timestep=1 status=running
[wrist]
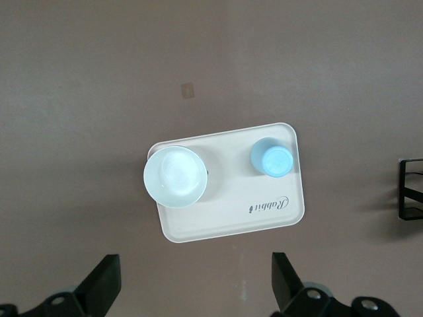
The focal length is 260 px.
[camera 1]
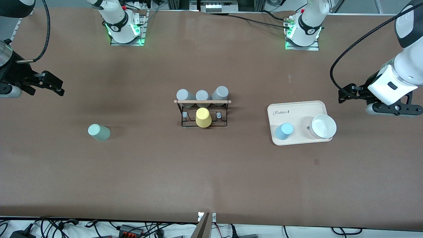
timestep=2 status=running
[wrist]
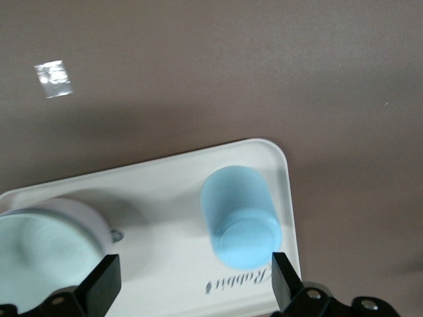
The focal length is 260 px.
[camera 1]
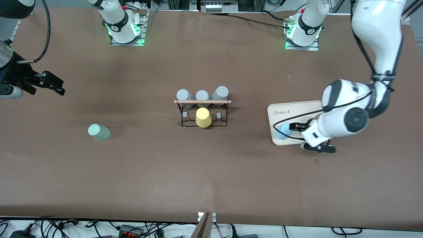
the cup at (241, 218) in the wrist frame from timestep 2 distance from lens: 7.7 inches.
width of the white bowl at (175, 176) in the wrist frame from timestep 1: 4.7 inches.
